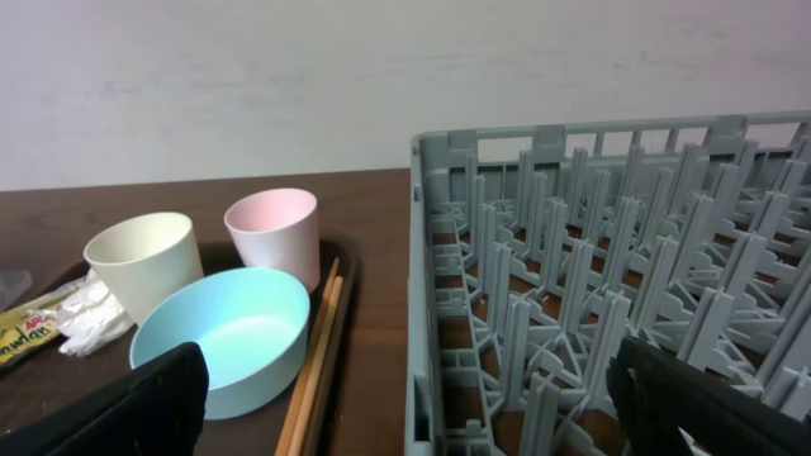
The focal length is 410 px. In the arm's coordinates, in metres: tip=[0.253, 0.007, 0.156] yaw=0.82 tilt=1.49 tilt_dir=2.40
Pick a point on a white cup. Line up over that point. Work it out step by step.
White cup: pixel (165, 257)
Going straight down, the gripper lands: below the image
Offset right in the image: about -0.186 m
Offset up in the image: about 0.186 m
Image right, in the arm's axes = (cos(yaw), sin(yaw)) = (cos(0.82), sin(0.82)) = (0.682, 0.731)
Image up, in the arm's axes = (-sin(yaw), cos(yaw)) = (-0.731, 0.682)
Move = offset right * image right + offset up * image up = -0.186 * (0.682, 0.731) + 0.186 * (-0.731, 0.682) = (-0.263, -0.009) m
New position = tip + move = (0.253, 0.007) + (-0.263, -0.009) = (-0.010, -0.002) m
Distance to move = sqrt((-0.263)^2 + (-0.009)^2) = 0.263 m
Lined up before moving (within 0.02 m)? 0.263 >= 0.02, so no
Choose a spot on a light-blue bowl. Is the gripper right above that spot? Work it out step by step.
Light-blue bowl: pixel (237, 312)
Going straight down, the gripper lands: below the image
Offset right in the image: about -0.149 m
Offset up in the image: about 0.191 m
Image right, in the arm's axes = (cos(yaw), sin(yaw)) = (cos(0.82), sin(0.82)) = (0.682, 0.731)
Image up, in the arm's axes = (-sin(yaw), cos(yaw)) = (-0.731, 0.682)
Move = offset right * image right + offset up * image up = -0.149 * (0.682, 0.731) + 0.191 * (-0.731, 0.682) = (-0.241, 0.021) m
New position = tip + move = (0.253, 0.007) + (-0.241, 0.021) = (0.012, 0.028) m
Distance to move = sqrt((-0.241)^2 + 0.021^2) = 0.242 m
Lined up (within 0.02 m)? 0.242 >= 0.02, so no
